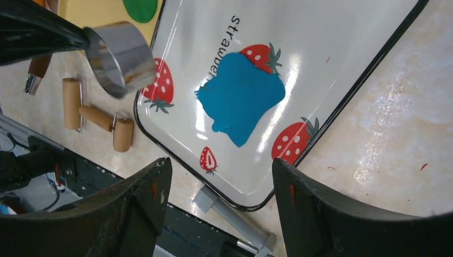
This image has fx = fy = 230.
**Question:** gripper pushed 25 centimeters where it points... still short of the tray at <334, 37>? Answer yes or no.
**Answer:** no

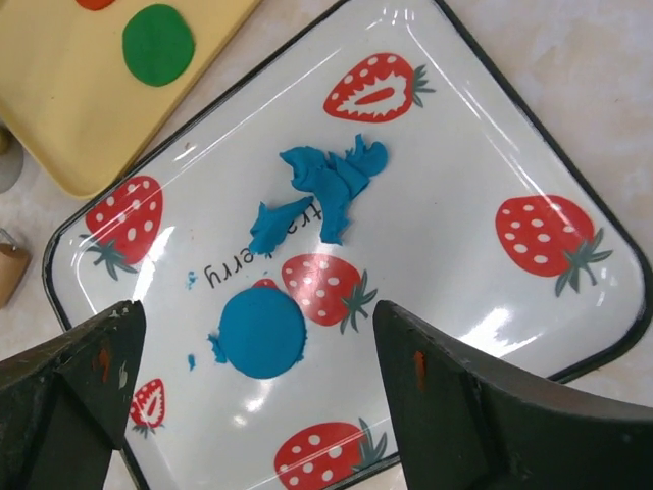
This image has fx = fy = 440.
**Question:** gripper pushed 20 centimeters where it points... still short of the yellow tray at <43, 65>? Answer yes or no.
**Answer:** yes

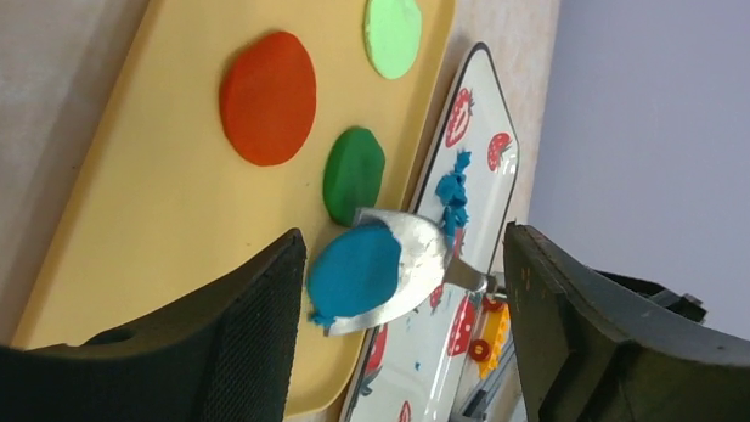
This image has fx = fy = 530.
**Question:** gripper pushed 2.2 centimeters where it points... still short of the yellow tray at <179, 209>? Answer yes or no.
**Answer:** yes

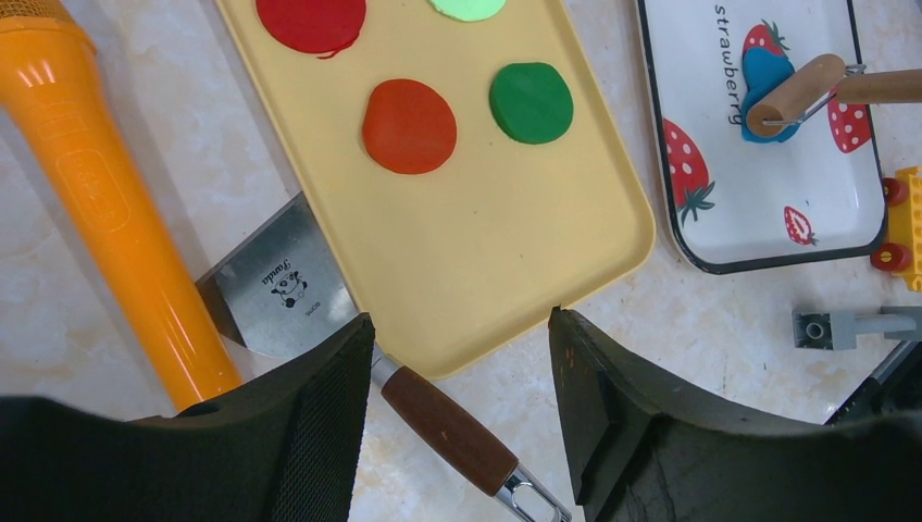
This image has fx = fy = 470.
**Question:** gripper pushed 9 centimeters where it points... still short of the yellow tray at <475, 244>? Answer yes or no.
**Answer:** yes

